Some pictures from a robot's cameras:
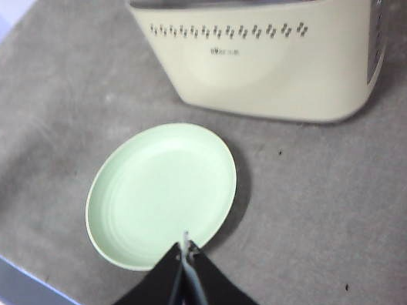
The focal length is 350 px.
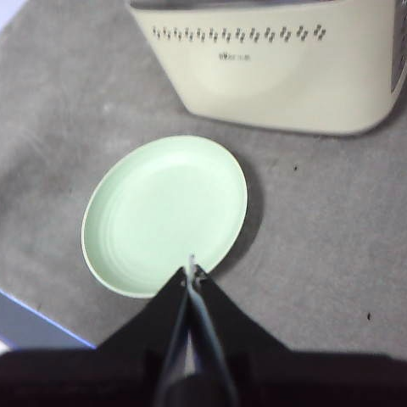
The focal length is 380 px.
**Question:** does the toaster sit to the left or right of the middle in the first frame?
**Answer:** right

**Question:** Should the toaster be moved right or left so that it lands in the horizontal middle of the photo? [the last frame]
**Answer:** left

